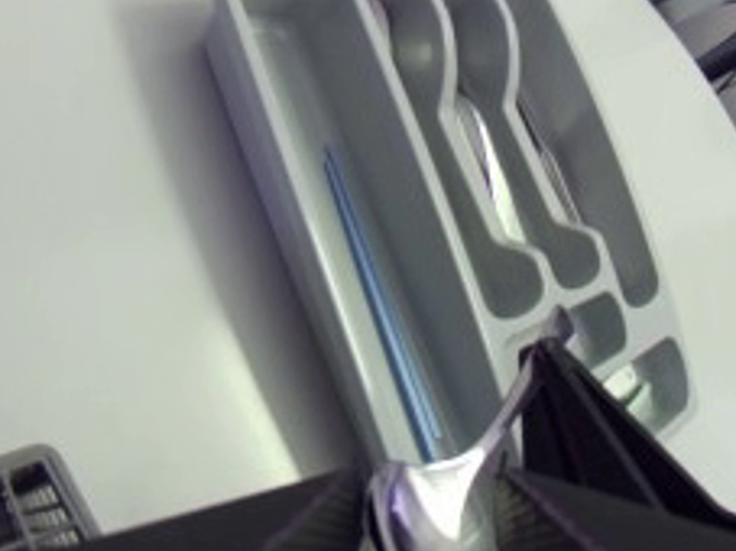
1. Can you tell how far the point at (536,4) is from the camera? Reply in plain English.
Along the camera's viewing axis, the point at (536,4) is 51.8 centimetres out.
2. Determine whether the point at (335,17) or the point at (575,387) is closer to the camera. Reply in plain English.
The point at (335,17) and the point at (575,387) differ in depth, and the closer of them is the point at (575,387).
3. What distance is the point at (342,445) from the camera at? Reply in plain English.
The photo places the point at (342,445) at a depth of 37.0 centimetres.
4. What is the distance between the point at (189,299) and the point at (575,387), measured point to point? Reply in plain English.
The vector from the point at (189,299) to the point at (575,387) has a length of 22.9 centimetres.
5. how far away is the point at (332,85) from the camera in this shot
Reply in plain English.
The distance from the camera to the point at (332,85) is 42.4 centimetres.
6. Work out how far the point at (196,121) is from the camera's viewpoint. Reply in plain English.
From where the picture was taken, the point at (196,121) is about 38.4 centimetres away.
